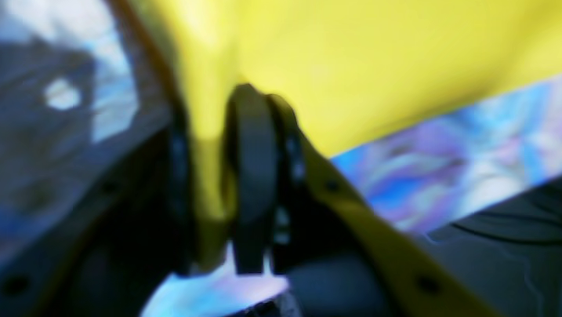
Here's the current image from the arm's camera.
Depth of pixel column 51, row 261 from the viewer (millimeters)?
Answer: That's 65 mm.
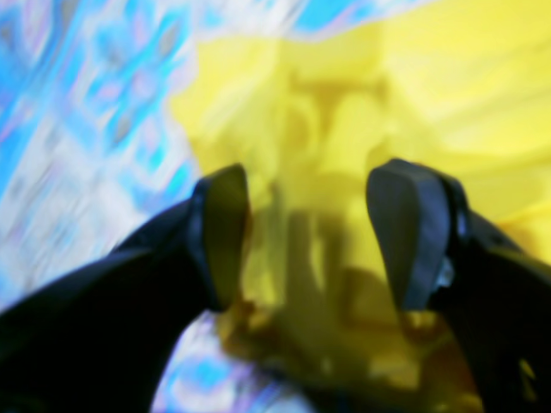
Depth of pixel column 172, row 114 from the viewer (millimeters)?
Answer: That's 160 mm.
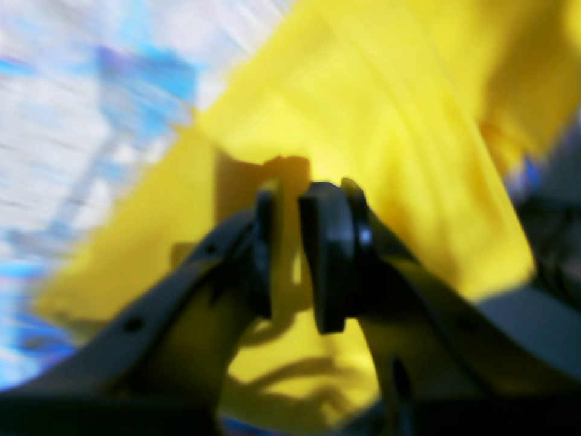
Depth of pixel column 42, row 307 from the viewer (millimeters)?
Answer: That's 175 mm.
